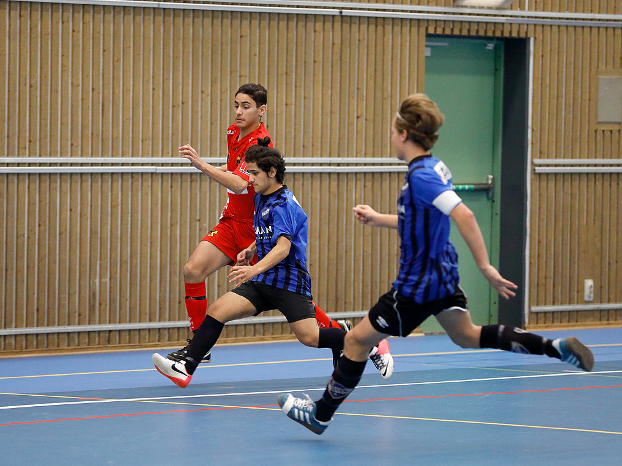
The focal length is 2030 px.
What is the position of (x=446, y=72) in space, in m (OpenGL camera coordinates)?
(1.55, 1.83, -23.18)

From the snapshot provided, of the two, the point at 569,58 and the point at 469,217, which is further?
the point at 569,58

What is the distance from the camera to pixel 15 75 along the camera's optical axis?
1897 cm

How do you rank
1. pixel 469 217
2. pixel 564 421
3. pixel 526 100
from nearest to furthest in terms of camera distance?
pixel 469 217
pixel 564 421
pixel 526 100

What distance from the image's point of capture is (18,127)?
19038 mm

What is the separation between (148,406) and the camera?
13682mm

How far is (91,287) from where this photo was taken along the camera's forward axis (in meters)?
19.8

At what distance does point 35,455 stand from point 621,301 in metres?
14.3

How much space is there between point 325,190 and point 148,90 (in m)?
2.50

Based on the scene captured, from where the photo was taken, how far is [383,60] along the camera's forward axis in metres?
21.9

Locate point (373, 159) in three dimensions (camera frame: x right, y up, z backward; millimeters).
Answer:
(677, 795, -21846)

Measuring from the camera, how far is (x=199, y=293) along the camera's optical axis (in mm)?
16081

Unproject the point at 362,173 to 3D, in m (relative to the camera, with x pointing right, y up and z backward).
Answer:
(0.56, 0.64, -21.79)

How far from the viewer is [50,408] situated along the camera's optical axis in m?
13.6

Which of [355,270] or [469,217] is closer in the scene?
[469,217]

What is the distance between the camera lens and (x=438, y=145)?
23335 mm

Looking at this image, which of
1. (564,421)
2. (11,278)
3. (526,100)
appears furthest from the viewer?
(526,100)

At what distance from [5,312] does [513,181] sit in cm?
686

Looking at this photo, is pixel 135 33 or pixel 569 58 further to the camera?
pixel 569 58

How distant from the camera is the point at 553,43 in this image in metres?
23.2

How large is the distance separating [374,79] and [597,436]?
1053 cm

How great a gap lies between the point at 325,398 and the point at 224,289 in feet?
32.0

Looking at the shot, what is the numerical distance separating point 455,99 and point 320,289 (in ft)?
10.5
